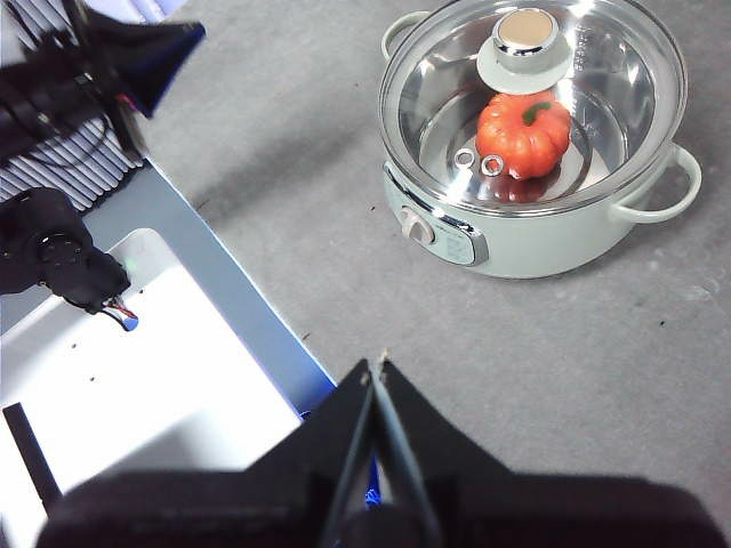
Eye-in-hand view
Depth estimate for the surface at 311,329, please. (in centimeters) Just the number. 52.5
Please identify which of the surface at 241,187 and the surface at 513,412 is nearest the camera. surface at 513,412
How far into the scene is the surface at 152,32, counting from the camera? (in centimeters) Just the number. 39.8
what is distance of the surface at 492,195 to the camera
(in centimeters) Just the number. 49.9
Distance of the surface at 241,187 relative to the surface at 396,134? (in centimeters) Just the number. 24.9
